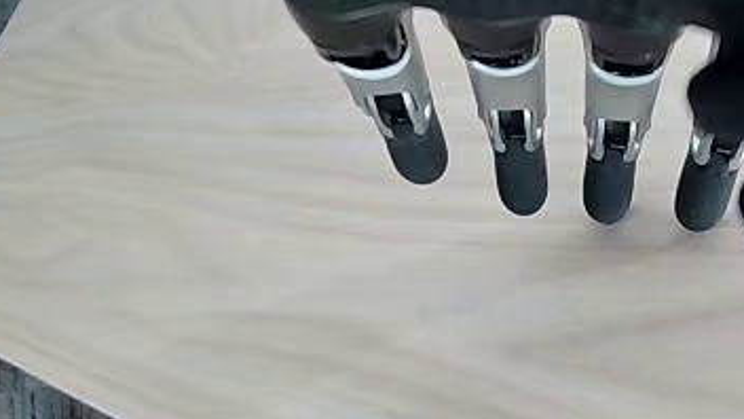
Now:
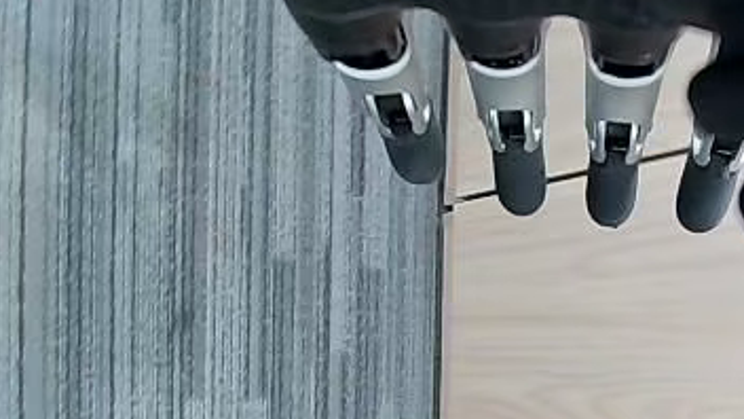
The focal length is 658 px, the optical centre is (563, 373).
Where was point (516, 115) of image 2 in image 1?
on the gripper
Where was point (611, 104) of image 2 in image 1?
on the gripper
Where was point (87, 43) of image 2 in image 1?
out of view
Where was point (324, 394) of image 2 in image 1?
out of view
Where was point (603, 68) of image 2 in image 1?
on the gripper
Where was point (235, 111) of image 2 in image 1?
out of view
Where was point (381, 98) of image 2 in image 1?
on the gripper
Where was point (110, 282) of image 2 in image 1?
out of view
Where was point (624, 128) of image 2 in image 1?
on the gripper
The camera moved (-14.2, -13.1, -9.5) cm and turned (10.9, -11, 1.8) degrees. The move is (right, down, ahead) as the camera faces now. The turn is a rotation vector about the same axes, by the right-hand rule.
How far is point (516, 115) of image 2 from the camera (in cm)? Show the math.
Same point in image 1: it moves with the camera, so can't triangulate
Depth by eye ≈ 16.2 cm
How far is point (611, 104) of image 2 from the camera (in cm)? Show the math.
Same point in image 1: it moves with the camera, so can't triangulate
Depth by eye ≈ 14.8 cm
